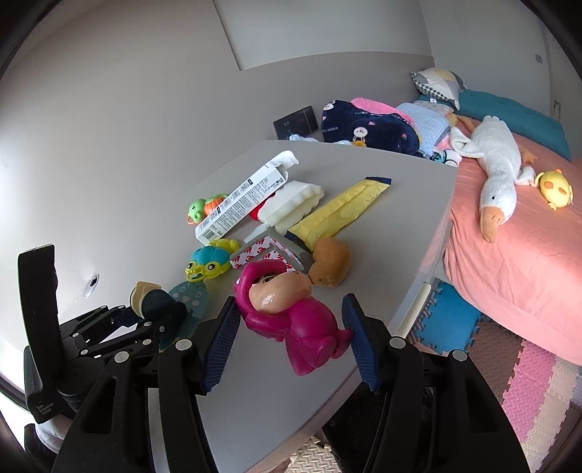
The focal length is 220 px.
Input: Report the depth value at the point at <358, 300>. Tell me briefly.
Output: Close to 7.3 inches.
Input: Along the viewing direction, how far away is the point at <274, 131>? Tell me briefly.
Output: 23.2 inches from the camera.
Input: I want to know how far the pink doll toy at <287, 309> is from the point at <190, 343>. Tell me briefly.
Output: 1.8 inches
Input: From where this photo was taken, how far away is the pink doll toy at <287, 309>? Answer in a sentence.
Output: The depth is 4.0 inches.
Input: how far away is the point at <337, 278> from the point at <431, 166>
Answer in a sentence.
Output: My estimate is 10.3 inches.
Input: I want the one farther from the camera, the point at <431, 166> or the point at <337, 278>. Answer in a sentence.
Output: I'd go with the point at <431, 166>.
Input: Hey, which is nearer the camera, the point at <320, 317> or the point at <190, 343>? Answer in a sentence.
Output: I'd say the point at <190, 343>.
Input: distance from camera to the point at <252, 129>? Answer in a sentence.
Output: I'd estimate 21.2 inches.
